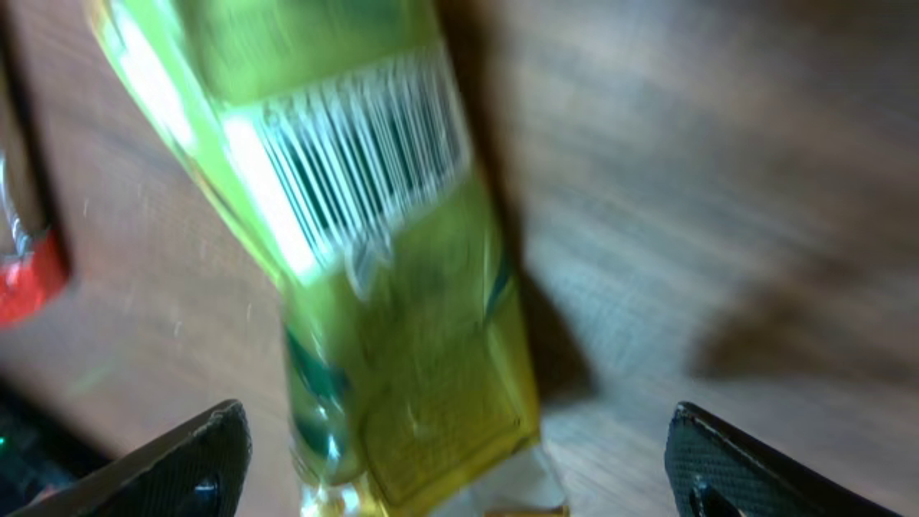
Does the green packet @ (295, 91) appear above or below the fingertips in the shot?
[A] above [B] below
[A] above
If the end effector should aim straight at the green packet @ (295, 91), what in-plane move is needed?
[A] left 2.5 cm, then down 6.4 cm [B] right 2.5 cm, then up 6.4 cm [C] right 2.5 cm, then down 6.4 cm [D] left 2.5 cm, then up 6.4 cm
[D] left 2.5 cm, then up 6.4 cm
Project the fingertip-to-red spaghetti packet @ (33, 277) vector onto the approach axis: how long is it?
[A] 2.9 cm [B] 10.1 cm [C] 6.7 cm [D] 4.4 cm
[B] 10.1 cm
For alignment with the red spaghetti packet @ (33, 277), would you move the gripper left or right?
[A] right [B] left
[B] left
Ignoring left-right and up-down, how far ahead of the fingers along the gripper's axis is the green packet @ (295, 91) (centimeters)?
0.5 cm.
